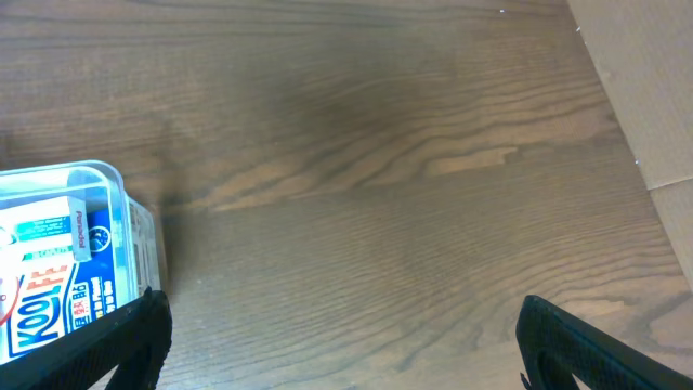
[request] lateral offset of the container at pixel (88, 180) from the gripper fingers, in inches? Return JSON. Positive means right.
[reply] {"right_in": -7.4}
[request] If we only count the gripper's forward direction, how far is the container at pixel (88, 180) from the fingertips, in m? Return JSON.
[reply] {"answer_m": 0.164}
